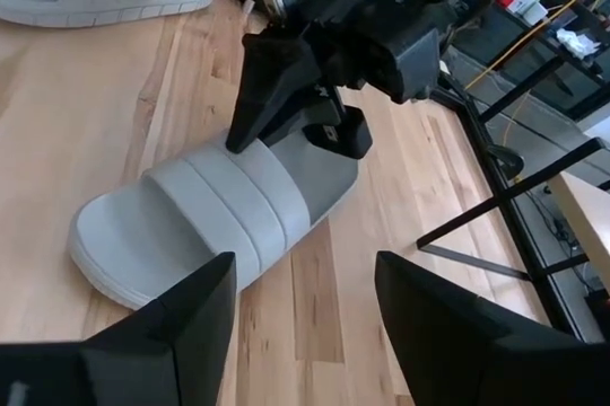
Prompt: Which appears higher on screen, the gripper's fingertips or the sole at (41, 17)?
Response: the sole at (41, 17)

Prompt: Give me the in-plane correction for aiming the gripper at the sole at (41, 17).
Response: left: 0.204 m / up: 0.095 m

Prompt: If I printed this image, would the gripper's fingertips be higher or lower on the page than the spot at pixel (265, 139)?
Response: lower

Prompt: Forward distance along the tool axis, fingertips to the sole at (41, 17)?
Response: approx. 0.235 m

